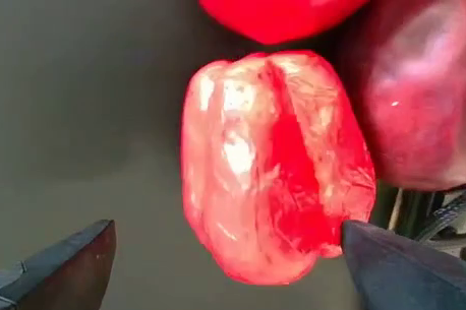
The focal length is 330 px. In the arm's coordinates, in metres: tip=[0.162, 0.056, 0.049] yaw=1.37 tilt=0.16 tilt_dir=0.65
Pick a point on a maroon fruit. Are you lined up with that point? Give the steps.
Maroon fruit: at (452, 91)
Spot straight below the gripper: (235, 226)
Gap right in the image: about 0.084 m
Gap up in the image: about 0.042 m
Image right, in the arm's axes = (cos(yaw), sin(yaw)) = (cos(1.37), sin(1.37)) = (0.199, 0.980)
Image up, in the arm's axes = (-sin(yaw), cos(yaw)) = (-0.980, 0.199)
Move = gap right * image right + gap up * image up = 0.084 * (0.199, 0.980) + 0.042 * (-0.980, 0.199) = (-0.024, 0.091) m
Target = tip + move = (0.162, 0.056) + (-0.024, 0.091) = (0.138, 0.147) m
Distance to move = sqrt((-0.024)^2 + 0.091^2) = 0.094 m
Lined up (within 0.02 m)? 0.094 >= 0.02, so no
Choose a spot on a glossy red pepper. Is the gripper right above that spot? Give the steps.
Glossy red pepper: at (274, 167)
Spot straight below the gripper: (235, 226)
Gap right in the image: about 0.013 m
Gap up in the image: about 0.020 m
Image right, in the arm's axes = (cos(yaw), sin(yaw)) = (cos(1.37), sin(1.37)) = (0.199, 0.980)
Image up, in the arm's axes = (-sin(yaw), cos(yaw)) = (-0.980, 0.199)
Move = gap right * image right + gap up * image up = 0.013 * (0.199, 0.980) + 0.020 * (-0.980, 0.199) = (-0.017, 0.017) m
Target = tip + move = (0.162, 0.056) + (-0.017, 0.017) = (0.145, 0.073) m
Distance to move = sqrt((-0.017)^2 + 0.017^2) = 0.024 m
Lined up (within 0.02 m)? 0.024 >= 0.02, so no
